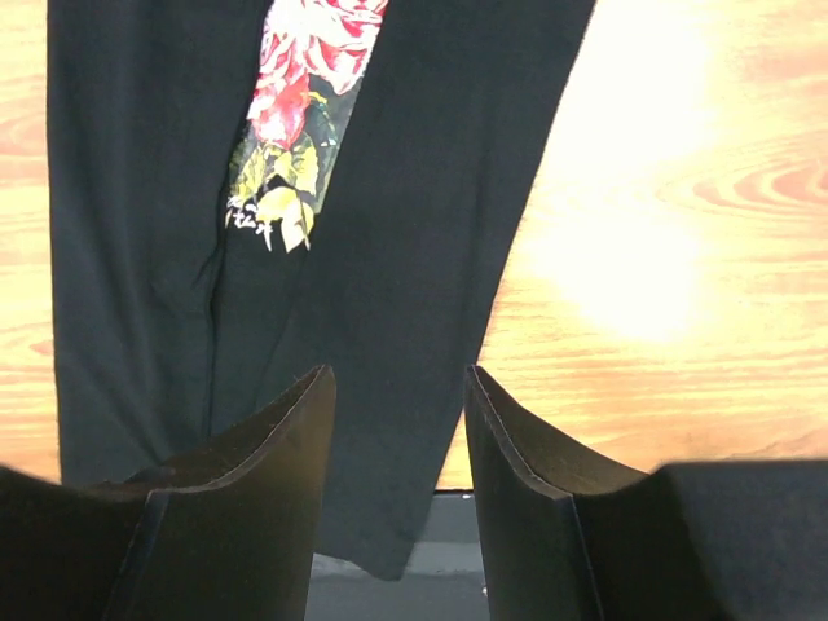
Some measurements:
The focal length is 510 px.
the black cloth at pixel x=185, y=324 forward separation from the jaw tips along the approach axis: 4.9 inches
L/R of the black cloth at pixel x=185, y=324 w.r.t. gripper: Left
